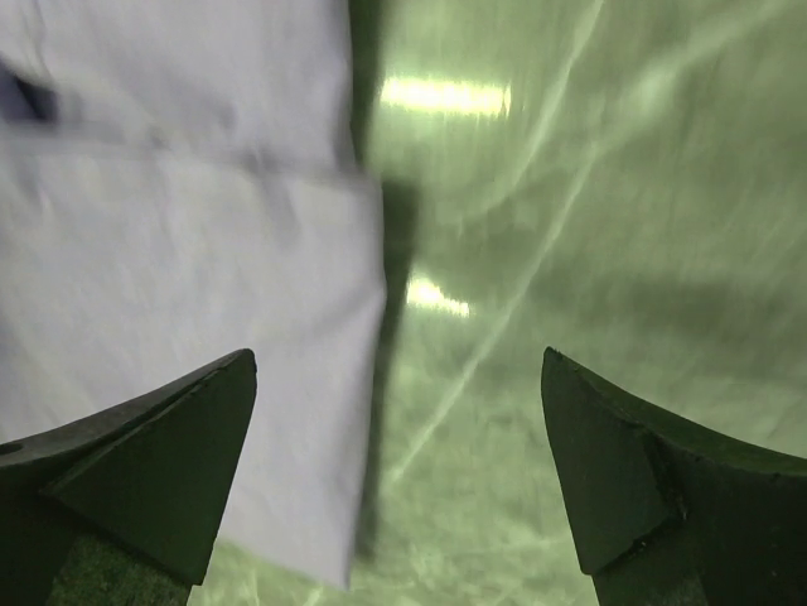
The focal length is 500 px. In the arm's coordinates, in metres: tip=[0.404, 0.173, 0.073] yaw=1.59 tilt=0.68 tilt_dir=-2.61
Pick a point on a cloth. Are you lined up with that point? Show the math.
Cloth: pixel (192, 221)
Where the gripper would land if lowered vertically: (454, 307)
Offset right in the image ≈ -0.129 m
Offset up in the image ≈ 0.029 m
Image right, in the arm's axes = (cos(yaw), sin(yaw)) = (cos(1.59), sin(1.59)) = (-0.019, 1.000)
Image up, in the arm's axes = (-sin(yaw), cos(yaw)) = (-1.000, -0.019)
Move = offset right × image right + offset up × image up = -0.129 × (-0.019, 1.000) + 0.029 × (-1.000, -0.019) = (-0.027, -0.130) m
New position = tip + move = (0.404, 0.173) + (-0.027, -0.130) = (0.377, 0.043) m
Distance to move = √((-0.027)² + (-0.130)²) = 0.133 m
Lined up (within 0.02 m)? 0.133 ≥ 0.02, so no
